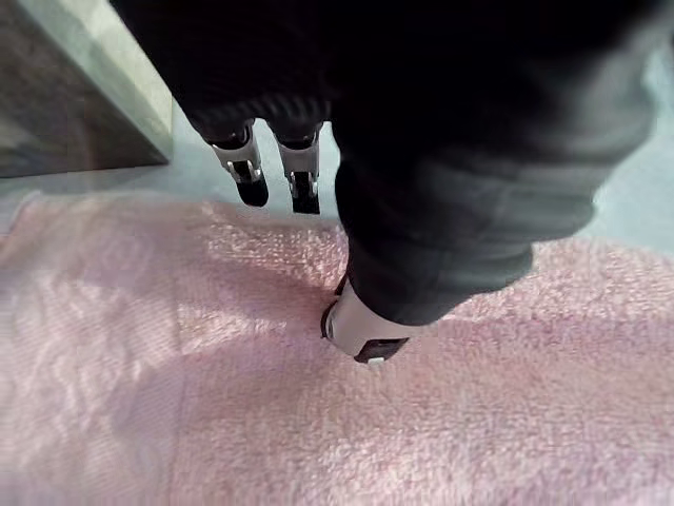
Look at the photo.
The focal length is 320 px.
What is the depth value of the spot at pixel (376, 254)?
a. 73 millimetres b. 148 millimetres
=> a. 73 millimetres
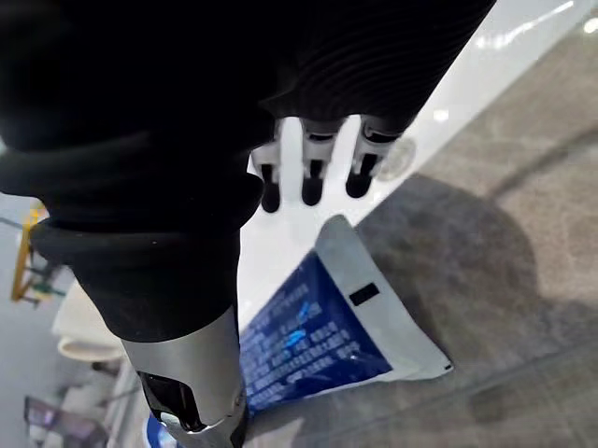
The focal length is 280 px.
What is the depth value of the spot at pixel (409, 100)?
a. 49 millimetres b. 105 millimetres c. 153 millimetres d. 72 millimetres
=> d. 72 millimetres
